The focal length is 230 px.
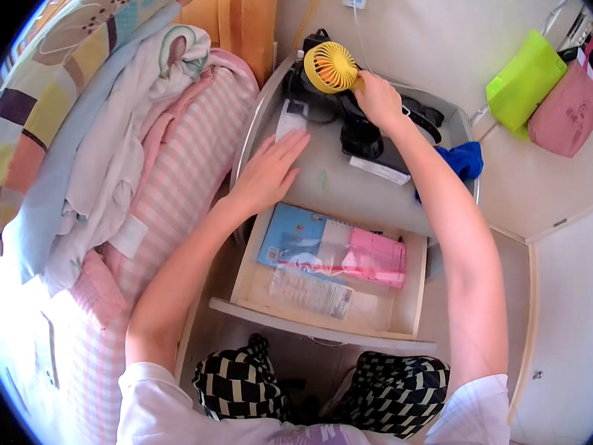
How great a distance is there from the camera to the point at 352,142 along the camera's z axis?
0.377m

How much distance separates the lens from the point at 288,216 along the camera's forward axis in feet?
2.005

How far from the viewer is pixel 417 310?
433mm

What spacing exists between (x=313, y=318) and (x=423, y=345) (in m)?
0.267

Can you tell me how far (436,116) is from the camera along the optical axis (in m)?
0.497

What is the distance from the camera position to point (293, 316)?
1.713 feet

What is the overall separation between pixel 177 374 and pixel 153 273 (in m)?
0.261

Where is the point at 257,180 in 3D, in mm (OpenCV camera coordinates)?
(-57, -62, 330)

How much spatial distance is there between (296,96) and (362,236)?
1.258 feet

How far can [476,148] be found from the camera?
0.371 meters

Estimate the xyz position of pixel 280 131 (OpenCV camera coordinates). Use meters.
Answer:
(-0.030, -0.166, 0.397)

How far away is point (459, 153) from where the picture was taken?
387 millimetres

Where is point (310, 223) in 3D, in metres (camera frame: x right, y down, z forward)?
(0.038, 0.003, 0.601)

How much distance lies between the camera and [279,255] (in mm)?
563

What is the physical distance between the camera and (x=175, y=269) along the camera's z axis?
0.267 m

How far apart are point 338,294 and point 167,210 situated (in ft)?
1.401
